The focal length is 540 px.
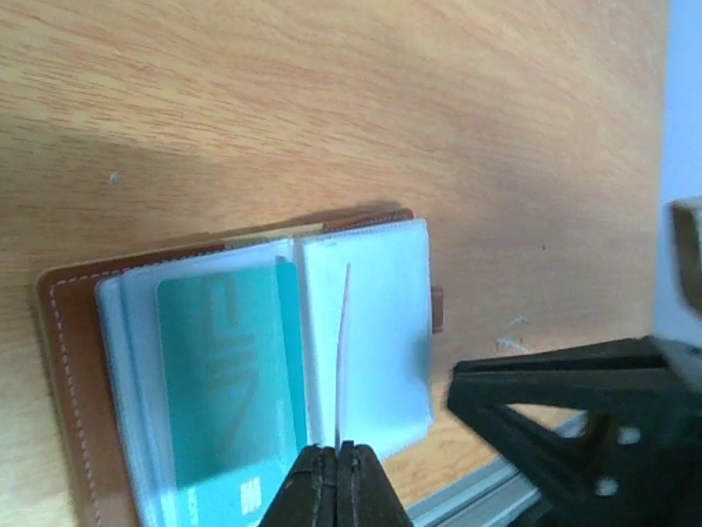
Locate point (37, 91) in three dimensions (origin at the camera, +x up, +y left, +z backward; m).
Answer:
(0.043, 0.078, -0.133)

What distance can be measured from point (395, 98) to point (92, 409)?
177mm

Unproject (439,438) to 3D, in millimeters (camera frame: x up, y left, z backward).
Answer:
(-91, -46, -280)

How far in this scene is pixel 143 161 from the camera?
15.4 centimetres

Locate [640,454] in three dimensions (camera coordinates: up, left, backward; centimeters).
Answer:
(-6.4, -9.7, -18.0)

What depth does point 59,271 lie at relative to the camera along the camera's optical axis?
0.445 feet

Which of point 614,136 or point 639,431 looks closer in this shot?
point 639,431

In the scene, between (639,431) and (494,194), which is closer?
(639,431)

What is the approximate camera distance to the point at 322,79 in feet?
0.68

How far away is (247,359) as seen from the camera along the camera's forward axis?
0.561 feet

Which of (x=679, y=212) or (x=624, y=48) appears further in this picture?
(x=624, y=48)

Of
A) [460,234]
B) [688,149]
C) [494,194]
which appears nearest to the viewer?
[460,234]

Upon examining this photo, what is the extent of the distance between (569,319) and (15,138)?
387 mm

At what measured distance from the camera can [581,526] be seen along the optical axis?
0.625 feet

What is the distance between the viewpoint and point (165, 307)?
0.15 meters

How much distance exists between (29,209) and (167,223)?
38mm

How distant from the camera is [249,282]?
0.17 metres

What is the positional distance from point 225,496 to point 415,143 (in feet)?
0.56

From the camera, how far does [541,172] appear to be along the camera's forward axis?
1.198ft

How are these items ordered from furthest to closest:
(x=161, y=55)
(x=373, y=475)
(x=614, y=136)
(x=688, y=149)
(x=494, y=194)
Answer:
1. (x=688, y=149)
2. (x=614, y=136)
3. (x=494, y=194)
4. (x=161, y=55)
5. (x=373, y=475)

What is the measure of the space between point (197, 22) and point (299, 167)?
5.9cm

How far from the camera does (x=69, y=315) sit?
136 mm

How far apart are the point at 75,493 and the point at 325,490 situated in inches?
3.86
